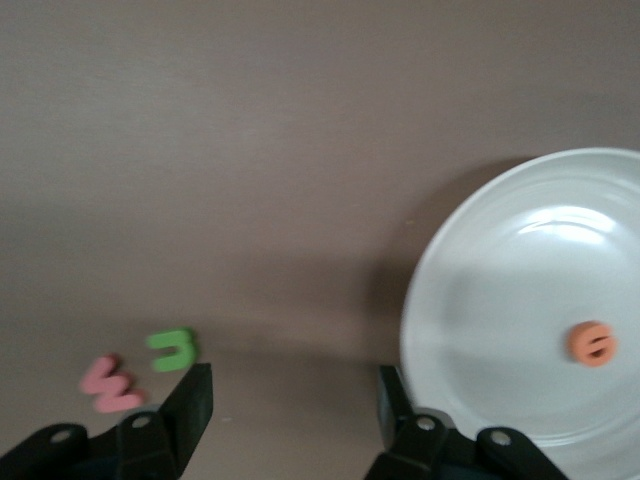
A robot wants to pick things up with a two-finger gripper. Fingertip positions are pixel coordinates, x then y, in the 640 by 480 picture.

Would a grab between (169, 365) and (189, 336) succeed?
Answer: No

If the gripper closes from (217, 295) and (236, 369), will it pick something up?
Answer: No

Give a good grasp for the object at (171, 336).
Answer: [[136, 352], [212, 341]]

